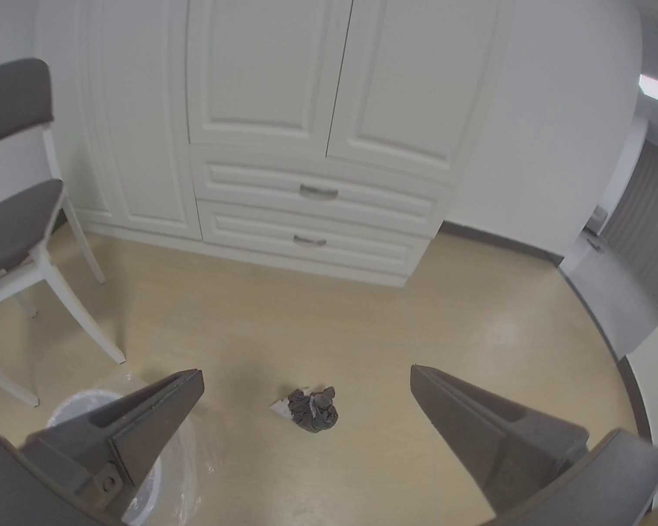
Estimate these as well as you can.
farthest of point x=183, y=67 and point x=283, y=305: Point x=283, y=305.
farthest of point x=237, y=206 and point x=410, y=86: Point x=237, y=206.
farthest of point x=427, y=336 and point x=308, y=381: Point x=427, y=336.
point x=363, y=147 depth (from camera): 21.7 in.
